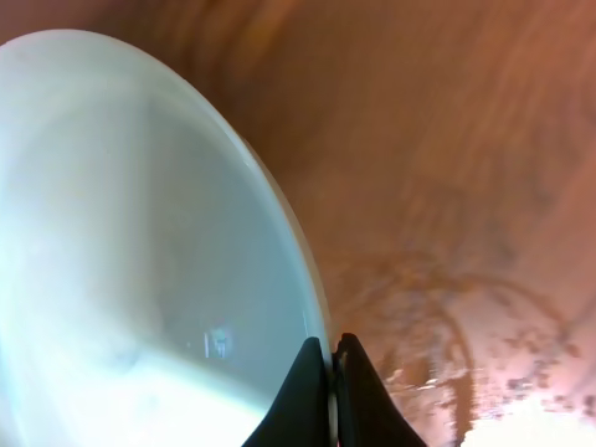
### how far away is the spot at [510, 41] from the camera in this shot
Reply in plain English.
Relative to the camera, the spot at [510, 41] sits at a depth of 8.3in.

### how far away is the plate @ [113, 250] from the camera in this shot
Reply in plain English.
Relative to the camera, the plate @ [113, 250] sits at a depth of 6.7in.

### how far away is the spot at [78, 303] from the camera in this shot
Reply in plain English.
Relative to the camera, the spot at [78, 303] sits at a depth of 6.7in.

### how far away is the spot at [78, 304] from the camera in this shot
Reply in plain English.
Relative to the camera, the spot at [78, 304] sits at a depth of 6.7in.

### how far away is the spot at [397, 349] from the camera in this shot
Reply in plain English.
Relative to the camera, the spot at [397, 349] sits at a depth of 8.6in.

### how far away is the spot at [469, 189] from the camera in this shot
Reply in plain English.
Relative to the camera, the spot at [469, 189] sits at a depth of 8.4in.

